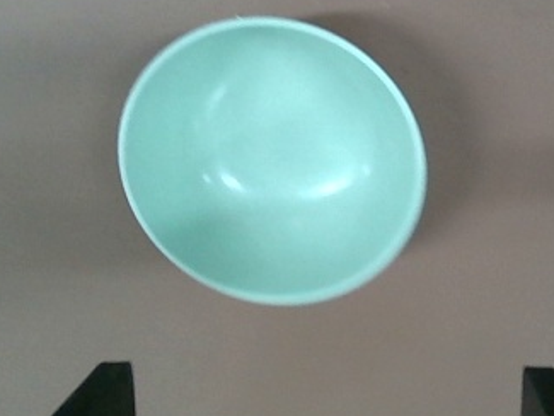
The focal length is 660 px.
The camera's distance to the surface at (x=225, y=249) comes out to 13.3 inches.
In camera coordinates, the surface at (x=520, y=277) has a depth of 13.8 inches.
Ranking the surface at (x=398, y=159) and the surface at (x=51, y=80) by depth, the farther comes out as the surface at (x=51, y=80).
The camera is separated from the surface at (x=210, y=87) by 12.8 inches.
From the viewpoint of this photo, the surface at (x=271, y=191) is 13.9 inches away.
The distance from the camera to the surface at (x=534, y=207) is 13.1 inches.
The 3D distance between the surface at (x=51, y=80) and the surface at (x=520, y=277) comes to 10.6 inches.
